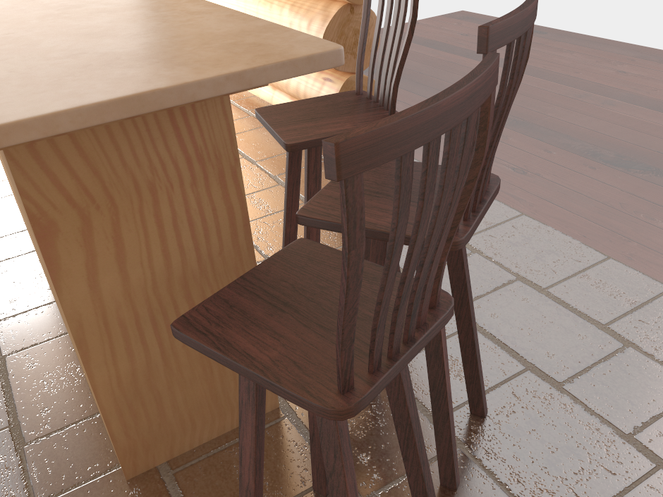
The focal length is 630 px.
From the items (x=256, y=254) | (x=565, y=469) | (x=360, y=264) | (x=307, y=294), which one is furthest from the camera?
(x=256, y=254)

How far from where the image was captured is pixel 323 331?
1.15 metres

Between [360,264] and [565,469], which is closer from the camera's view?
[360,264]

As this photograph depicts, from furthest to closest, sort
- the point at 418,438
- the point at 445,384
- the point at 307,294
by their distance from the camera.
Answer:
the point at 445,384 → the point at 418,438 → the point at 307,294

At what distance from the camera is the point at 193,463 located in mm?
1980

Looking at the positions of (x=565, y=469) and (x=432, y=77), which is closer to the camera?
(x=565, y=469)

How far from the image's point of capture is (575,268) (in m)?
2.74

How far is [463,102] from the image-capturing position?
33.0 inches

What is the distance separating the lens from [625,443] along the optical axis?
1924 mm

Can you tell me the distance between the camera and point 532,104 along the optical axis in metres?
4.52

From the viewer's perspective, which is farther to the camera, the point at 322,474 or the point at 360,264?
the point at 322,474

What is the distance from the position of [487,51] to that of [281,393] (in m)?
0.70

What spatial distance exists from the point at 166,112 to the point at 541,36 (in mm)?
5503

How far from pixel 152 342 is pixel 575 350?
150 cm

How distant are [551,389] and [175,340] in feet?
4.16

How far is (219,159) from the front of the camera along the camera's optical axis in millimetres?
1645

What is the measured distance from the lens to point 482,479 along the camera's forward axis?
1.85 meters

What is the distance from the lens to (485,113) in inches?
38.2

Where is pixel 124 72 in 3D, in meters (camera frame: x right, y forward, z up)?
(-0.41, 1.25, 0.35)

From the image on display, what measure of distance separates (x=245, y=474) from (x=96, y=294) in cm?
60

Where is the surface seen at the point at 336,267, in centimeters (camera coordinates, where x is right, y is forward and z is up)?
(1, 133, -4)

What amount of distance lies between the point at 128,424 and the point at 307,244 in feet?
2.88

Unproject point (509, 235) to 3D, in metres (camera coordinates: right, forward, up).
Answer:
(0.86, 3.01, 0.06)
